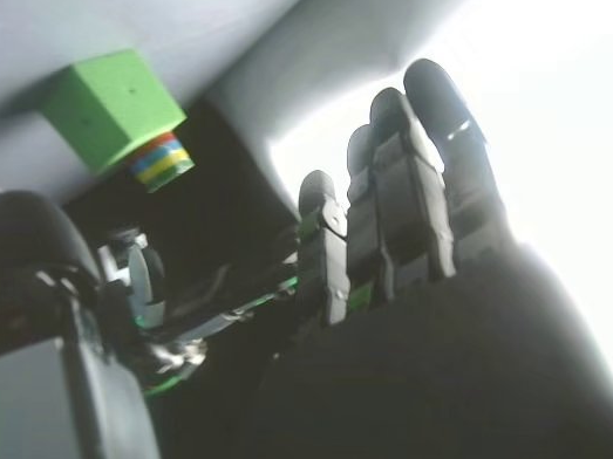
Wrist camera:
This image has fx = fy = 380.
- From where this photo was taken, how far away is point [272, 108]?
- Looks like 68.3 cm.
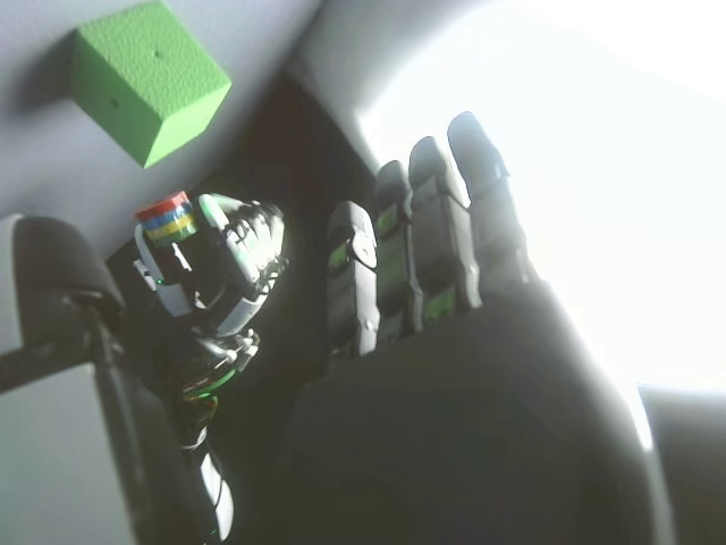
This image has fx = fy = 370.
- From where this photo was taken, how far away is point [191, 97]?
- Looks like 22.6 cm.
